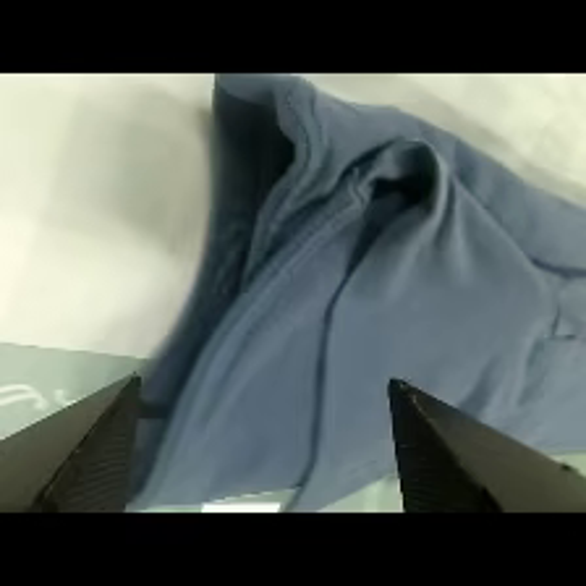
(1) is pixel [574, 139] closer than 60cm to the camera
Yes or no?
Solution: yes
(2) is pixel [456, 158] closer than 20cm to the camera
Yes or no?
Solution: no
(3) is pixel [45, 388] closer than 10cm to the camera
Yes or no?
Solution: no
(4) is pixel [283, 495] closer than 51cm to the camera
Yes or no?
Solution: yes
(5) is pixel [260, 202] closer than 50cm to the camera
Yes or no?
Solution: yes
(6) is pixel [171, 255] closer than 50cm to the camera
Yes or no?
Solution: yes
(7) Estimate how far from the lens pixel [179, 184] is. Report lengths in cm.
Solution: about 22.0cm
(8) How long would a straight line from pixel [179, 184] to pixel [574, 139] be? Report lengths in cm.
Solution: about 25.5cm
